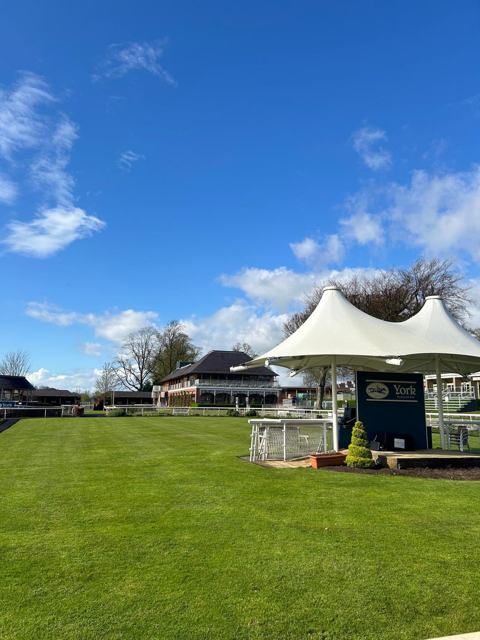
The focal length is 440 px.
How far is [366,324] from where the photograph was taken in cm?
1102

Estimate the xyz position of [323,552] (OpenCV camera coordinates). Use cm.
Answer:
(81, 225, 427)

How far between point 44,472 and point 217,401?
51.1 meters

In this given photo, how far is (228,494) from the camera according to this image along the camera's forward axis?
21.4ft

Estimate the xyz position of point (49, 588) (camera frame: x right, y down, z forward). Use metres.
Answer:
(-1.51, 2.13, 3.52)

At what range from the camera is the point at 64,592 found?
3443 millimetres

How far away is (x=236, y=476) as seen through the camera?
802 centimetres

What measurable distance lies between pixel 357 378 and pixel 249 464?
3.20 m

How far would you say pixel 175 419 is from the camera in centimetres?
2995

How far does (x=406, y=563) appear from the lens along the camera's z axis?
402cm

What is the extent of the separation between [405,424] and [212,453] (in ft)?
15.9

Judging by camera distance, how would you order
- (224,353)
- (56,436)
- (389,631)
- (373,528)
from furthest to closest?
(224,353), (56,436), (373,528), (389,631)

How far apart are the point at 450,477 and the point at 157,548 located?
20.4ft

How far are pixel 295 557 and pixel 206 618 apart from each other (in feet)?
4.33

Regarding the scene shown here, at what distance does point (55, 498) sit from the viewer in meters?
6.27

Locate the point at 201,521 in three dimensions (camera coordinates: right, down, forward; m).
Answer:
(-0.45, 2.35, 5.15)

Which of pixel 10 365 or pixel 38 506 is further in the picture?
pixel 10 365

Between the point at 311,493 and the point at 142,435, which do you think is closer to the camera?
the point at 311,493

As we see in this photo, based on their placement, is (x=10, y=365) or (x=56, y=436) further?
(x=10, y=365)

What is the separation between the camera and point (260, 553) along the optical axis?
4230mm

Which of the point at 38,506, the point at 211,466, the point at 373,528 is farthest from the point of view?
the point at 211,466

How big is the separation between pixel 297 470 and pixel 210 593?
552cm

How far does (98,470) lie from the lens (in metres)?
8.59
